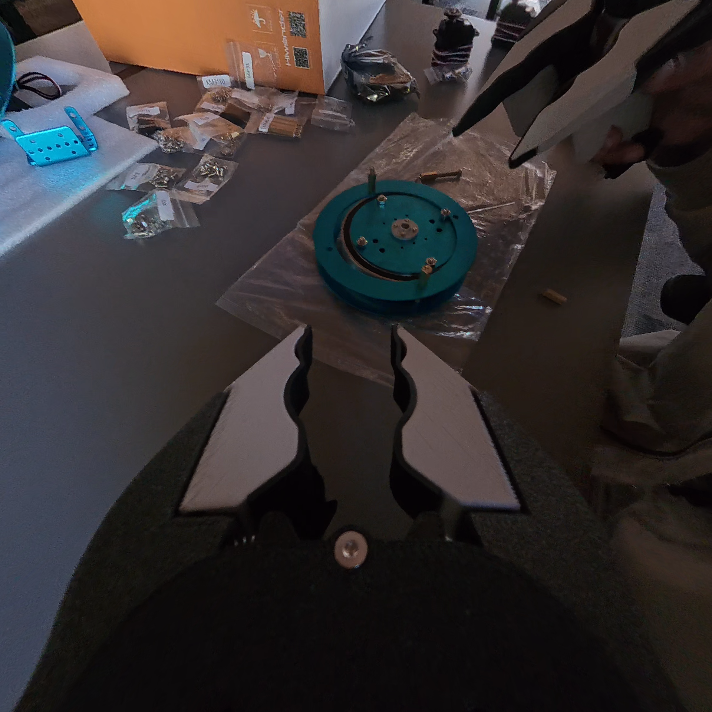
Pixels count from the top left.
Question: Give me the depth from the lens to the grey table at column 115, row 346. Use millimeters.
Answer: 202

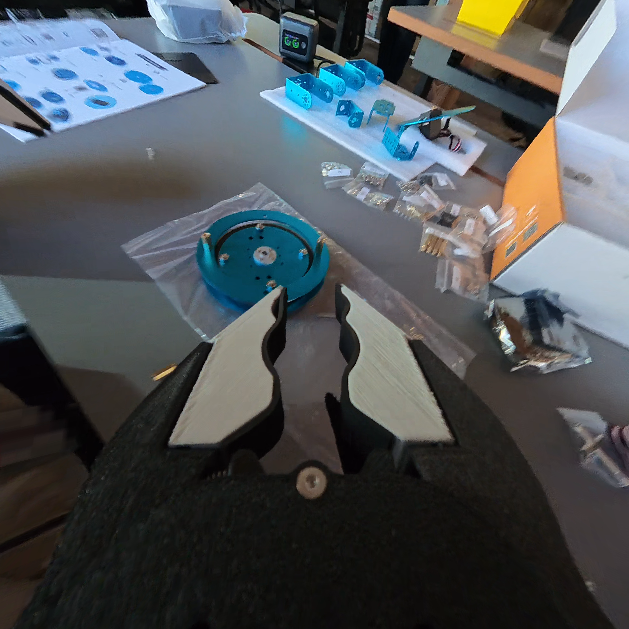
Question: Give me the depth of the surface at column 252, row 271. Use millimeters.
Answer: 233

